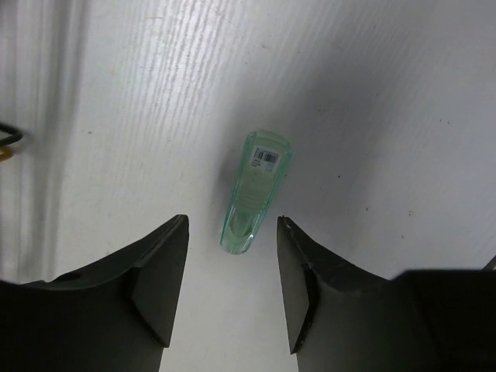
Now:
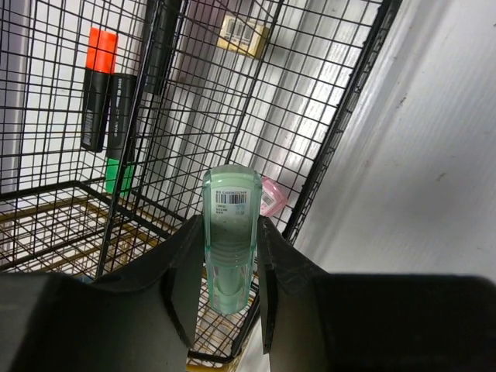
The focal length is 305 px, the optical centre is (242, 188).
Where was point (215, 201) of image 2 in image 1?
moved
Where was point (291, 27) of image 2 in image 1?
out of view
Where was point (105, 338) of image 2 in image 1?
on the gripper
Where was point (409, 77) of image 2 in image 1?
out of view
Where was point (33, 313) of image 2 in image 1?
on the gripper
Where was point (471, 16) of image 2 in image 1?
out of view
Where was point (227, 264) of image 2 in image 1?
moved
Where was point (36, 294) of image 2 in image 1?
on the gripper
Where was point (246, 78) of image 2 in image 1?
out of view
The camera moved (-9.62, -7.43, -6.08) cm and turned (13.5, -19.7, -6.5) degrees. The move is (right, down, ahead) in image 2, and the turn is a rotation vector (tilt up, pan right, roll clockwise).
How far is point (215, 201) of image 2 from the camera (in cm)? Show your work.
Same point in image 1: it moved, so can't triangulate
Depth by eye: about 12.8 cm
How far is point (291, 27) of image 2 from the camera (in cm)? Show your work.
Same point in image 1: out of view, so can't triangulate
Depth by eye: about 23.7 cm
